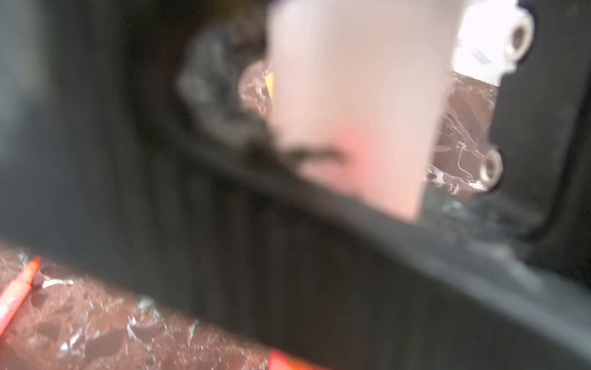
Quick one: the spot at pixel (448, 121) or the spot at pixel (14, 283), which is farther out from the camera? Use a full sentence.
Of the spot at pixel (14, 283) and the spot at pixel (448, 121), the one farther from the camera is the spot at pixel (448, 121).
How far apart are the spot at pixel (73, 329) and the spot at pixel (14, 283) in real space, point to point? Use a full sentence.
distance from the spot at pixel (73, 329) to the spot at pixel (14, 283) is roughly 7.4 cm
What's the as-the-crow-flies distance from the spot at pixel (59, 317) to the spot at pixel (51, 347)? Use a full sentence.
The Euclidean distance from the spot at pixel (59, 317) to the spot at pixel (51, 347) measures 2.4 cm.
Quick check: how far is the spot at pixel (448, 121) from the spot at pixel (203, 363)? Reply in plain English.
Straight-line distance, the spot at pixel (448, 121) to the spot at pixel (203, 363): 42.6 cm.
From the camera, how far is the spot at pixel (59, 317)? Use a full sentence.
Measured from the camera, the spot at pixel (59, 317) is 27.0 cm away.
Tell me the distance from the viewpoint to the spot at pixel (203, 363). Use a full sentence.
Along the camera's viewing axis, the spot at pixel (203, 363) is 24.3 cm out.
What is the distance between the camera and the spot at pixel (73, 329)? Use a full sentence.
Measured from the camera, the spot at pixel (73, 329) is 26.3 cm away.
